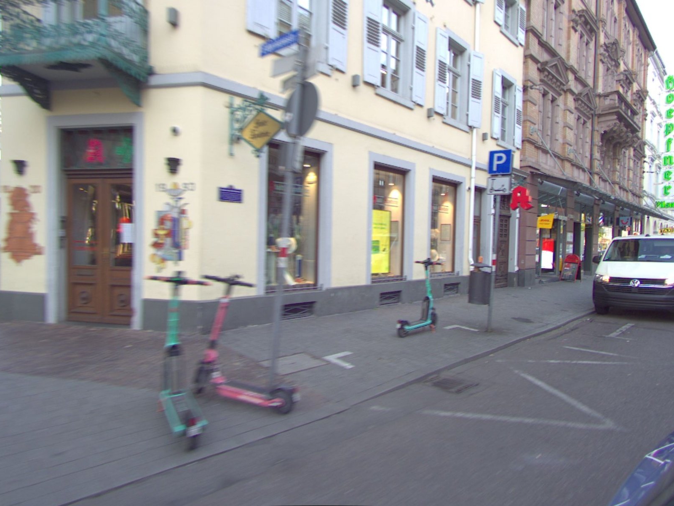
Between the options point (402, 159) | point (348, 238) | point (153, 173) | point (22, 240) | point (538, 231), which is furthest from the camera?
point (538, 231)

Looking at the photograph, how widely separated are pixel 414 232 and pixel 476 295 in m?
2.78

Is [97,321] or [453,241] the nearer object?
[97,321]

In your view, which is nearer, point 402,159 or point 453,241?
point 402,159

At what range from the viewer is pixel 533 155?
15120mm

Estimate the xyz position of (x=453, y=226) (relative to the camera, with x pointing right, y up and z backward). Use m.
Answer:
(3.35, 0.73, -12.22)

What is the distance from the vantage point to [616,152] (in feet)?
79.5

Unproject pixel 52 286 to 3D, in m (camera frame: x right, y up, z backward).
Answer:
(-4.62, -0.52, -6.64)

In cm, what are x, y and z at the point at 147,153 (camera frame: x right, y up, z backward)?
(-290, 147, -629)

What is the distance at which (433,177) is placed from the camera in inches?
430

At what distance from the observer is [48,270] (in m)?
6.63

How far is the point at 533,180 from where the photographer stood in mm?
14861

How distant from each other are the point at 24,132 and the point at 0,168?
2.33 ft

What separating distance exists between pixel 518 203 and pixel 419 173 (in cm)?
413

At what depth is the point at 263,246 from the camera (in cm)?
828

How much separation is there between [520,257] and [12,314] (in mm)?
14731

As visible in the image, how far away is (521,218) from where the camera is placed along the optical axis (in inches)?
586

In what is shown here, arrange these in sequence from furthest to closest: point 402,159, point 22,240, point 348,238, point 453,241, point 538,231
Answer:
point 538,231 > point 453,241 > point 402,159 > point 348,238 > point 22,240

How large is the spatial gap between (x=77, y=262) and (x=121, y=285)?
46.5 inches

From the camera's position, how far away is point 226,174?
6473mm

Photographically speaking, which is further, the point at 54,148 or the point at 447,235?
the point at 447,235

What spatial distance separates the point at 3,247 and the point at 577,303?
42.2 ft

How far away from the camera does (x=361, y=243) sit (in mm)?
8840
